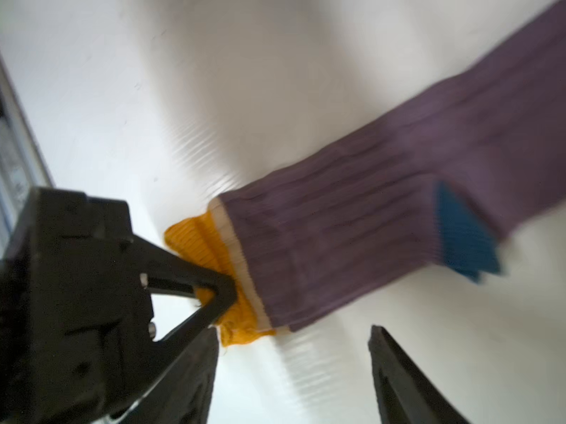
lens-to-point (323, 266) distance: 0.150 meters
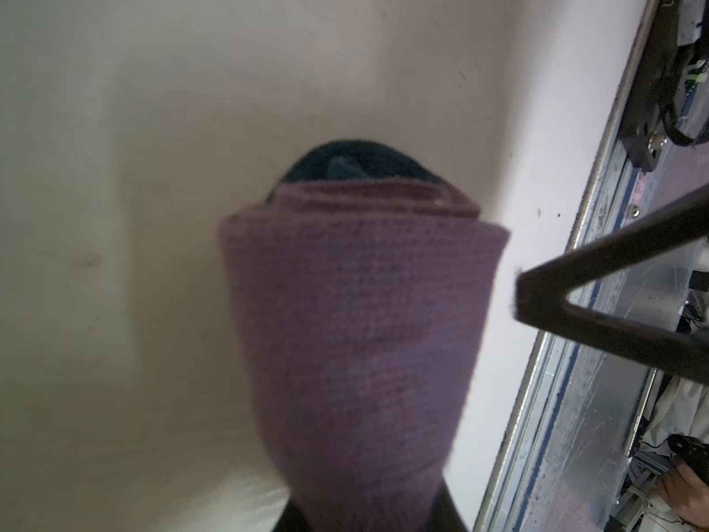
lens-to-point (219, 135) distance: 0.070 meters
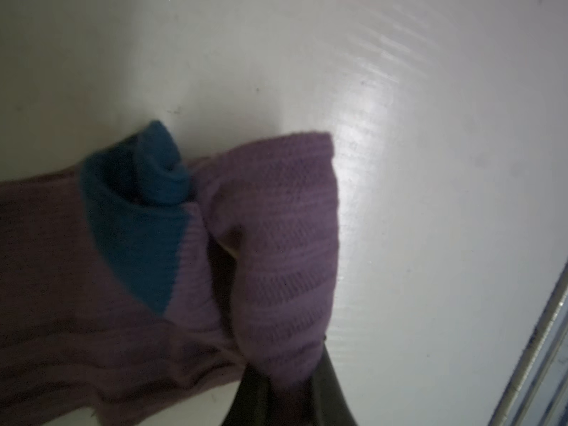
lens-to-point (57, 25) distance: 0.070 meters
